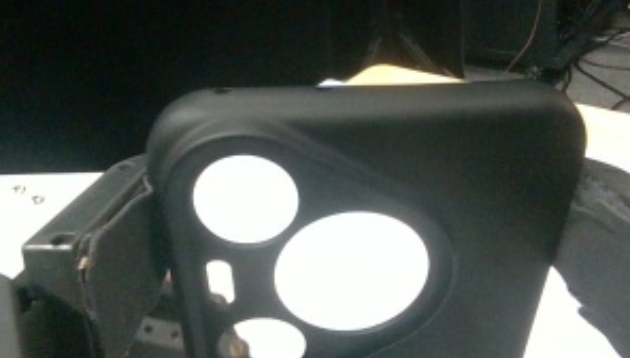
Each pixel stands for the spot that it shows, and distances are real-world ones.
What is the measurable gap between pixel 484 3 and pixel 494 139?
154.4 cm

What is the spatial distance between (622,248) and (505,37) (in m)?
1.578

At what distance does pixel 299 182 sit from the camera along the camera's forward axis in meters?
0.079

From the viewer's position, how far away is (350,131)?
7.7 centimetres

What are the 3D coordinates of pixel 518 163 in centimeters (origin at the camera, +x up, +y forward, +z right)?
(0.3, 8.2, 3.6)

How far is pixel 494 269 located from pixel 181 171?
2.41 inches

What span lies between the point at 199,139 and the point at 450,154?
4.3 centimetres

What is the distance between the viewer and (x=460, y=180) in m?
0.082

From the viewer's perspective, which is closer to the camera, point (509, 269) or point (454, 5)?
point (509, 269)

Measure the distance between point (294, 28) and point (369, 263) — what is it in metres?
1.343

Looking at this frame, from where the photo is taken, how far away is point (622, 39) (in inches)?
67.97

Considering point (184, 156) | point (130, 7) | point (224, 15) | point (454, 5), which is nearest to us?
point (184, 156)

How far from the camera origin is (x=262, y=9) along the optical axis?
123.4 cm

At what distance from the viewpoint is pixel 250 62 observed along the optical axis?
1.253 meters

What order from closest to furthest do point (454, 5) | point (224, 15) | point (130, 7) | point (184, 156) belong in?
point (184, 156)
point (130, 7)
point (224, 15)
point (454, 5)

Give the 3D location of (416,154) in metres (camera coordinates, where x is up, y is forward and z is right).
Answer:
(0.004, 0.080, 0.017)

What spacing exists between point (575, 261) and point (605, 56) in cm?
194.4

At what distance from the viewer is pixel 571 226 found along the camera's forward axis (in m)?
0.087

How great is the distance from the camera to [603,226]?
8.0 cm

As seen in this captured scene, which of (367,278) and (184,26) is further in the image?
(184,26)

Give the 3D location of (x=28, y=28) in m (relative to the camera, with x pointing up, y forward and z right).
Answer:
(0.277, 0.828, -0.528)

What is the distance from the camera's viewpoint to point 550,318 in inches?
11.78

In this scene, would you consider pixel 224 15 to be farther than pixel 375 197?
Yes
